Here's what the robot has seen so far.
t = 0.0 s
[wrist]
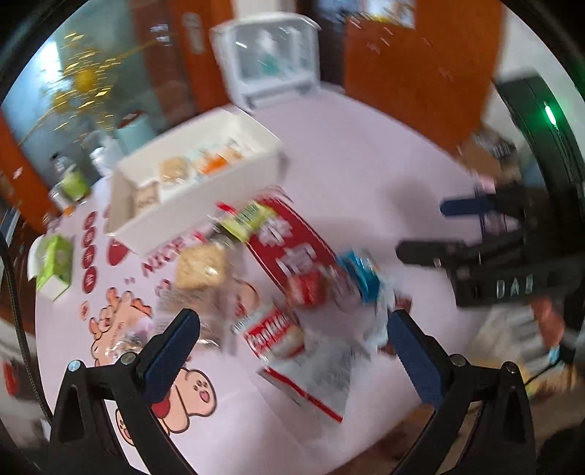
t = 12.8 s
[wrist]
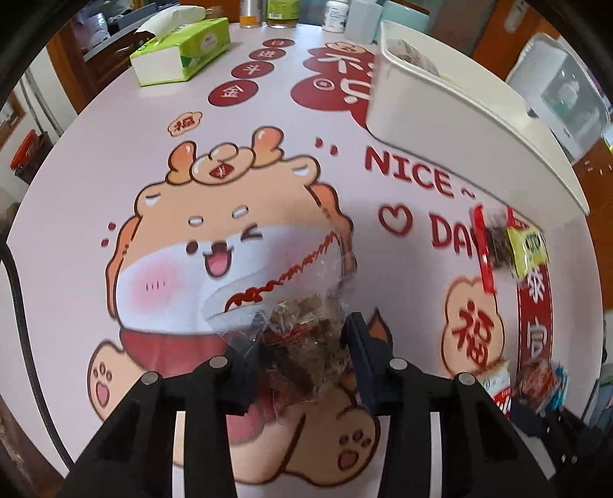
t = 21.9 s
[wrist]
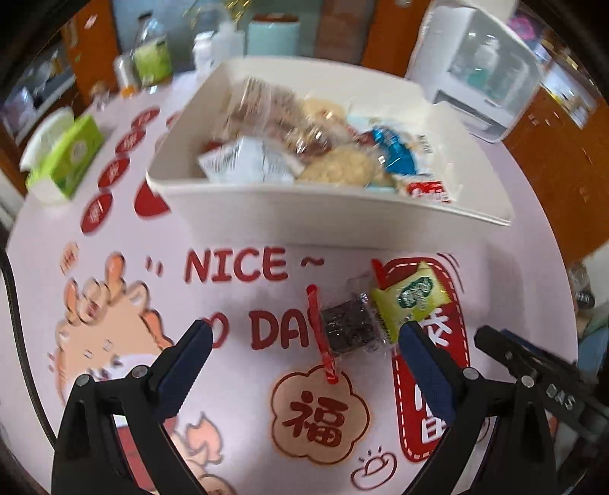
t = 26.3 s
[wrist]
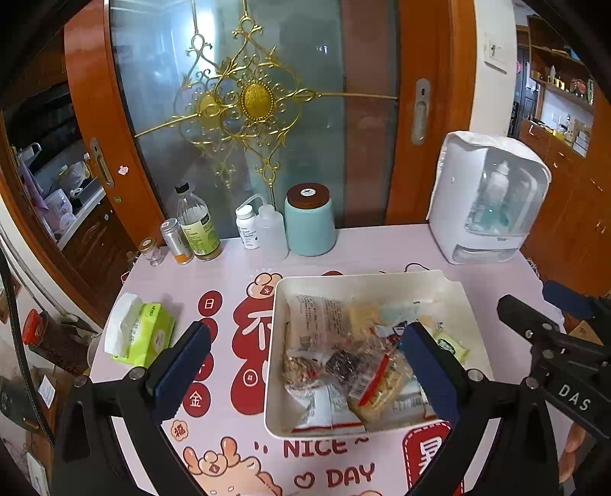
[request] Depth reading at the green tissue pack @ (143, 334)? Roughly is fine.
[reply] Looks like 33 cm.
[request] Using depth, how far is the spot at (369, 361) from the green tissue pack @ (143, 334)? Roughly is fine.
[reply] roughly 38 cm
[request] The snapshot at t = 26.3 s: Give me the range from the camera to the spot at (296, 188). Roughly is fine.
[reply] I'd say 48 cm.
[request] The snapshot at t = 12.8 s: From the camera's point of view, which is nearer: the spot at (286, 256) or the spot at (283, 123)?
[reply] That's the spot at (286, 256).
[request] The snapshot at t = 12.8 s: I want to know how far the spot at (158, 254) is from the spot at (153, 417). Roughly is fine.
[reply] Roughly 12 cm.
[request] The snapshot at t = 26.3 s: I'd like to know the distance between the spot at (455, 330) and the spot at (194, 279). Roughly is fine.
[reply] 55 cm or so.
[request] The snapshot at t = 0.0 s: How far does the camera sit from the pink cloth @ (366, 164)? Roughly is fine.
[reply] Roughly 42 cm from the viewpoint.
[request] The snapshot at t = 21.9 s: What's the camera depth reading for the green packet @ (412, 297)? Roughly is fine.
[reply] About 18 cm.
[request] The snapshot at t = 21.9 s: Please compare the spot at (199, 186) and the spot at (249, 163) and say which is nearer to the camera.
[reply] It looks like the spot at (199, 186) is nearer.
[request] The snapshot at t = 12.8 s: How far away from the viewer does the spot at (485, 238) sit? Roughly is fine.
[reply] Its depth is about 16 cm.
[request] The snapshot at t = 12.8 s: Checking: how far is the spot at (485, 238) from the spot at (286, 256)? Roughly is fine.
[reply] It's about 17 cm.
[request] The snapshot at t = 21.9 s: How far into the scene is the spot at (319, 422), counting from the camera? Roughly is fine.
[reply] It's about 15 cm away.
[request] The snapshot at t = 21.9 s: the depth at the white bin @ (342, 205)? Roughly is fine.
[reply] Approximately 15 cm.
